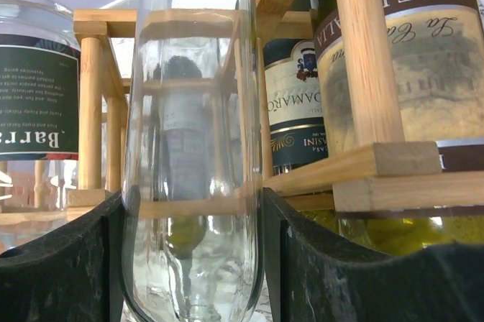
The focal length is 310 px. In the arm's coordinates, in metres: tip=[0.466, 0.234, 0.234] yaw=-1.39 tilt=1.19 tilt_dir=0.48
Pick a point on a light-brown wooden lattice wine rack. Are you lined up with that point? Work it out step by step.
Light-brown wooden lattice wine rack: at (382, 177)
Where the gripper would land if lowered straight down: (199, 193)
Offset right in the image ~ 0.082 m
Offset up in the image ~ -0.003 m
Image right, in the arm's axes = (cos(yaw), sin(yaw)) = (cos(-1.39), sin(-1.39)) = (0.180, -0.984)
Image up, in the arm's axes = (-sin(yaw), cos(yaw)) = (0.984, 0.180)
Move = offset right * image right + offset up * image up = 0.082 * (0.180, -0.984) + (-0.003) * (0.984, 0.180) = (0.012, -0.081) m
Goal = tip + move = (0.466, 0.234) + (0.012, -0.081) = (0.478, 0.153) m
Distance to move = sqrt(0.012**2 + (-0.081)**2) = 0.082 m
Lined up (within 0.02 m)? 0.082 >= 0.02, so no
